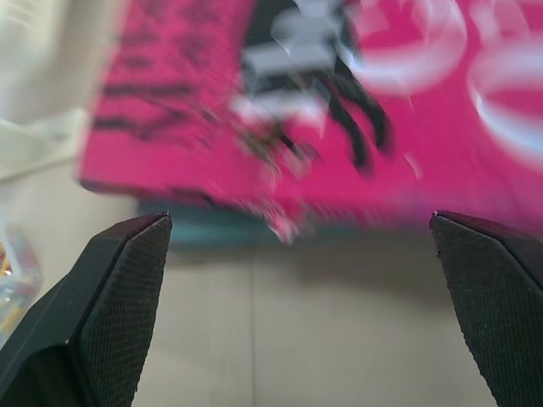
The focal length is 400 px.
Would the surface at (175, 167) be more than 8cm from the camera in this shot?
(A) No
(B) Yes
B
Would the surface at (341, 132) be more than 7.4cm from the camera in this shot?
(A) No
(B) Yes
B
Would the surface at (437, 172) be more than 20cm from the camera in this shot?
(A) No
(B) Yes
A
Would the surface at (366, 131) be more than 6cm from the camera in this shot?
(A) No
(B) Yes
B
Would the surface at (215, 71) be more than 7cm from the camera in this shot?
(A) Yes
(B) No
A
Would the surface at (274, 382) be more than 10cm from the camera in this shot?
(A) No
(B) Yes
B
